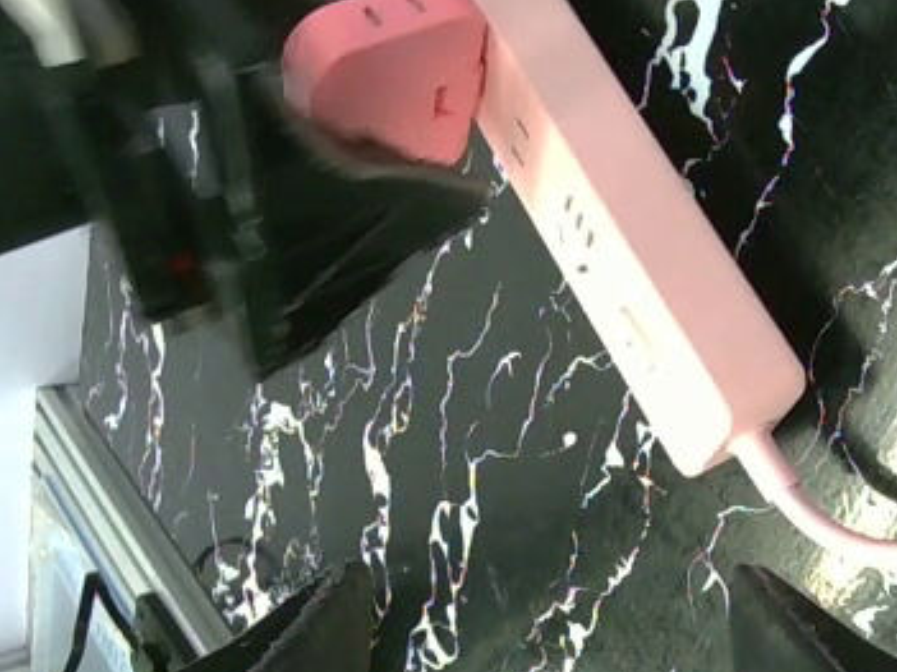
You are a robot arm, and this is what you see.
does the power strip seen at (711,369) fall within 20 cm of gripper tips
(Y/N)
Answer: Y
